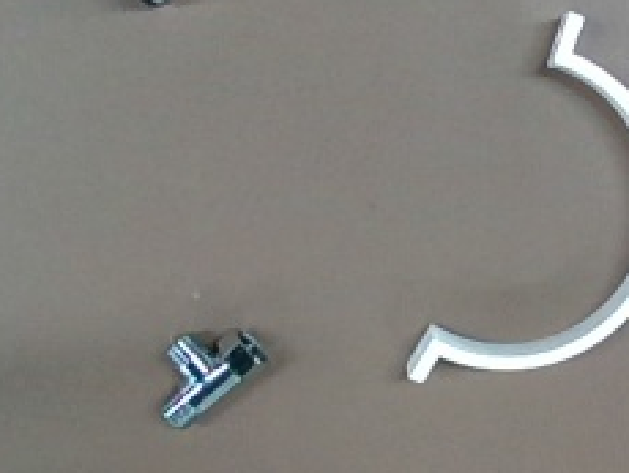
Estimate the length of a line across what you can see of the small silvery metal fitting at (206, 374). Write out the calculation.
True size ≈ 3.8 cm
Edges: (177, 339), (225, 398)
Size in pixels = √((225 - 177)² + (398 - 339)²) = 76 px
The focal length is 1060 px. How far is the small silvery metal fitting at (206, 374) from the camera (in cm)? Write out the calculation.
Distance from the camera = focal length · true size / size in pixels = 1060 · 3.8 / 76 = 53.0 cm
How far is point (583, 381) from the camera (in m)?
0.553
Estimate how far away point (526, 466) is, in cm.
56.1
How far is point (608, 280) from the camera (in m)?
0.543
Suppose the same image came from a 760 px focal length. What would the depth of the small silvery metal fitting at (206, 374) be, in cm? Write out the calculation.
Distance from the camera = focal length · true size / size in pixels = 760 · 3.8 / 76 = 38.0 cm
